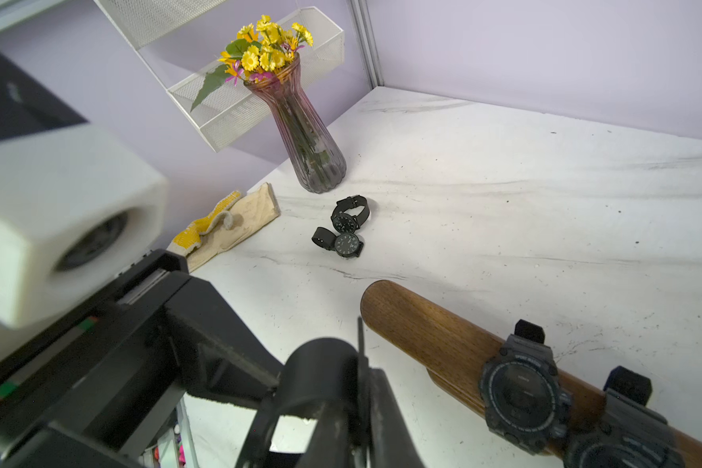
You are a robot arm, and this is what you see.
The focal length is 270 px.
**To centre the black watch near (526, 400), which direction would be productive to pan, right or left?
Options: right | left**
right

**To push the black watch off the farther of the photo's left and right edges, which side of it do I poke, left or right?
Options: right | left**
right

